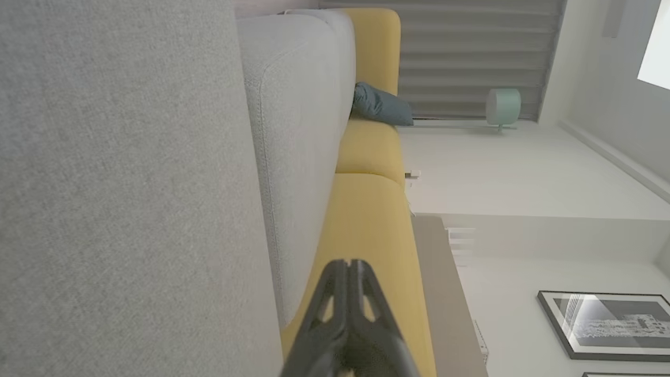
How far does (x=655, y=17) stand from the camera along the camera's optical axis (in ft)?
8.516

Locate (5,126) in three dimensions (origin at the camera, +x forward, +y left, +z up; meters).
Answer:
(0.134, 0.112, 0.021)

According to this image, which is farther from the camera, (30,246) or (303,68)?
(303,68)

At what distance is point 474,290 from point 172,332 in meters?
1.894

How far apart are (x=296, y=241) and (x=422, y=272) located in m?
0.998

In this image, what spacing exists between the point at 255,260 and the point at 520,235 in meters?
2.021

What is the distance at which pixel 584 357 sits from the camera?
1.457 m

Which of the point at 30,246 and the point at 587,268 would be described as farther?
the point at 587,268

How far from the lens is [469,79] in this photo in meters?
3.652

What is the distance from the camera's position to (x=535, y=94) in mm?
3659

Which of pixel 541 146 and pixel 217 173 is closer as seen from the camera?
pixel 217 173

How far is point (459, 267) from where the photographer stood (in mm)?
2072

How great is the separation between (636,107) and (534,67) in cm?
105.0

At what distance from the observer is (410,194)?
2.287 metres

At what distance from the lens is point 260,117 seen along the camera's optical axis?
0.601 meters

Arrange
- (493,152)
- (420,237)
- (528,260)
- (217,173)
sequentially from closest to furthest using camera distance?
(217,173) < (420,237) < (528,260) < (493,152)

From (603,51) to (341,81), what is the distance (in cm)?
275.2

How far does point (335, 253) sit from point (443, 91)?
2.966 meters

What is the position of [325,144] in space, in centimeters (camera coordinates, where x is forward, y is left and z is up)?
(110.2, 2.6, 12.0)

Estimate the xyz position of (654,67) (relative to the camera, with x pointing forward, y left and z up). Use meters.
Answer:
(2.621, -2.177, 0.829)

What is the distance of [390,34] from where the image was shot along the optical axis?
2.701m

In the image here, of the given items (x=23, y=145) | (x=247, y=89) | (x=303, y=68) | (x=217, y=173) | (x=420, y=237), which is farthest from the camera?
(x=420, y=237)

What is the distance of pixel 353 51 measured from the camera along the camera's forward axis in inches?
96.30
